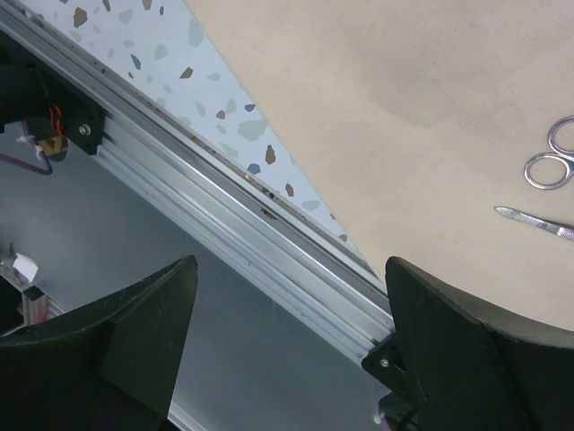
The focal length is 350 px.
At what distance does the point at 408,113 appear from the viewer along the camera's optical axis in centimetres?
26.9

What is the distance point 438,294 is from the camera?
0.325 ft

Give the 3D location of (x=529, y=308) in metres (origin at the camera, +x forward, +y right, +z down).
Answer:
(0.294, 0.199, 0.074)

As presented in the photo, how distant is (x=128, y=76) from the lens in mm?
375

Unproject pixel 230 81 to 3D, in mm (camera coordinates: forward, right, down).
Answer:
(324, -59, -129)

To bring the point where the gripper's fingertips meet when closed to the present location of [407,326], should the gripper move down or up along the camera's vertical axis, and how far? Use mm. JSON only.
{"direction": "down", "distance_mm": 18}

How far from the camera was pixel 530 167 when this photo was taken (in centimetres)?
24.9

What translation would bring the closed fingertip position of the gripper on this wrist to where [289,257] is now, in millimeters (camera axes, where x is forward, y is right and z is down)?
(238, -4, 22)

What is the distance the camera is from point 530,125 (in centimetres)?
23.8

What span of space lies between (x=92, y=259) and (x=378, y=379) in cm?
47.5

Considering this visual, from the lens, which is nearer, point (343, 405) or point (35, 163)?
point (343, 405)

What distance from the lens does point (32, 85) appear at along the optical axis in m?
0.40

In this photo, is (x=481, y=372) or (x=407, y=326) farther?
(x=407, y=326)

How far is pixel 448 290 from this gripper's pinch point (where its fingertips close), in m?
0.07

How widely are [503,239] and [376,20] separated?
19.4cm

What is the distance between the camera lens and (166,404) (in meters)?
0.11

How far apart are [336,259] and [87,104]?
33.4 cm

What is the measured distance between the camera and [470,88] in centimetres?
24.4

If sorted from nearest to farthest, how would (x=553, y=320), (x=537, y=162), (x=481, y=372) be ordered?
(x=481, y=372), (x=537, y=162), (x=553, y=320)

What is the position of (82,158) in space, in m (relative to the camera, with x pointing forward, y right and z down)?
(0.468, -0.284, -0.084)

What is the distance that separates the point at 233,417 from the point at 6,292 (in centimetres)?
187.2

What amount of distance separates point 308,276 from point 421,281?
281mm

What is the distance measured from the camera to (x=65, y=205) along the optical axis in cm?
53.7

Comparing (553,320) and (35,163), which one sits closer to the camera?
(553,320)

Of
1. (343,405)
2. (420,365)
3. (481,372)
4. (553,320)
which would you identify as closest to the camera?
(481,372)

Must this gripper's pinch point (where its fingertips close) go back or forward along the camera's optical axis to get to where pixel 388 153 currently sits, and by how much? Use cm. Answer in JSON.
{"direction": "forward", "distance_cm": 13.9}

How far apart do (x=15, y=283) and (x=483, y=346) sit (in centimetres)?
95.2
